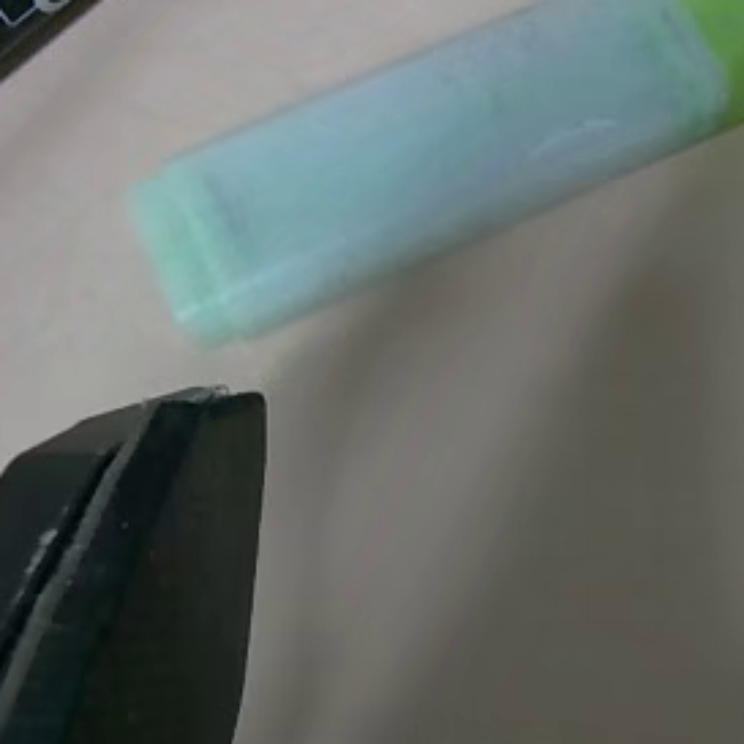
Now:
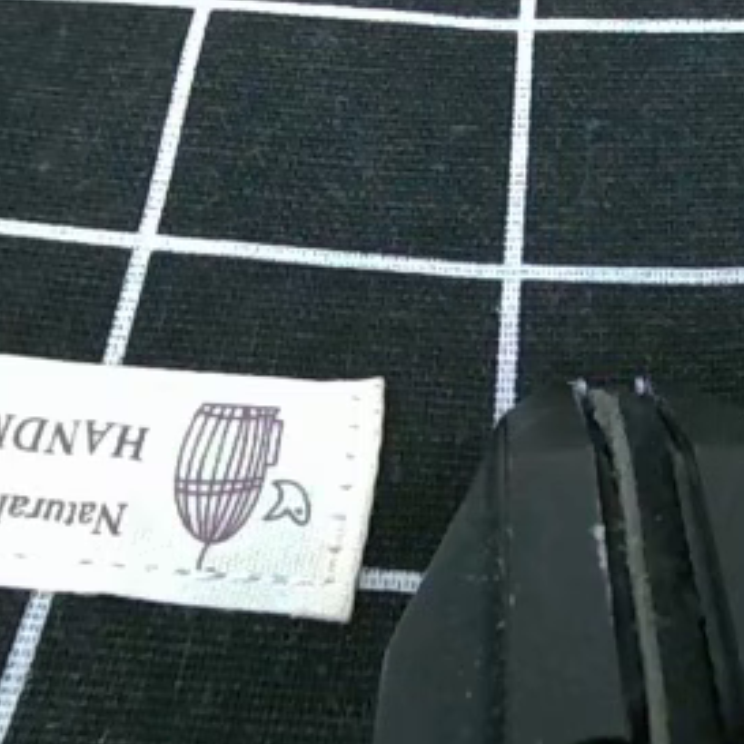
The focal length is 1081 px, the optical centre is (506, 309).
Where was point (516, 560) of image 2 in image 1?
on the gripper
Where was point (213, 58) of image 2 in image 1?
out of view
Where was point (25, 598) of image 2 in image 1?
out of view
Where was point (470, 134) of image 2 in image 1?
out of view
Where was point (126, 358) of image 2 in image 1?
out of view
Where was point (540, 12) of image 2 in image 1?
out of view
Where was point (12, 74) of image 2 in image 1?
out of view
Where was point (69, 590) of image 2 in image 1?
out of view
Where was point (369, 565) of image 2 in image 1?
out of view
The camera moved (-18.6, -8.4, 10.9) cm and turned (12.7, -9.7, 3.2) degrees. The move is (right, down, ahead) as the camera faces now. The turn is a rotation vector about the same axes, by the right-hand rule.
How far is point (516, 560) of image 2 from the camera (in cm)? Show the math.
In image 1: it moves with the camera, so can't triangulate
Depth by eye ≈ 6.8 cm
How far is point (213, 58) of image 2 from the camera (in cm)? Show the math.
In image 1: out of view, so can't triangulate
Depth by eye ≈ 12.8 cm
